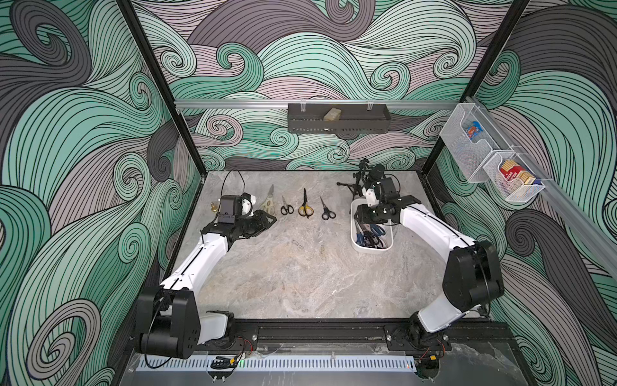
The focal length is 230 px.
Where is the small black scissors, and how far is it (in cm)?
(286, 209), 108.2 cm
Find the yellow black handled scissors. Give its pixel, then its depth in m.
(305, 209), 1.073 m
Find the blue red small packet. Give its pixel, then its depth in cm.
(472, 131), 85.6 cm
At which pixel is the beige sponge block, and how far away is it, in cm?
(333, 114), 92.7 cm
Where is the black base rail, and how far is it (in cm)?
(466, 336), 76.2 cm
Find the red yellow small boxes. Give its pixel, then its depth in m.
(511, 170), 0.675 m
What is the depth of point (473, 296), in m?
0.46
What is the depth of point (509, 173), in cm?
68.0
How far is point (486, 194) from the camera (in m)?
0.87
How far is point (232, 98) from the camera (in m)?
0.97
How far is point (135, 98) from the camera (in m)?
0.78
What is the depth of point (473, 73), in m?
0.88
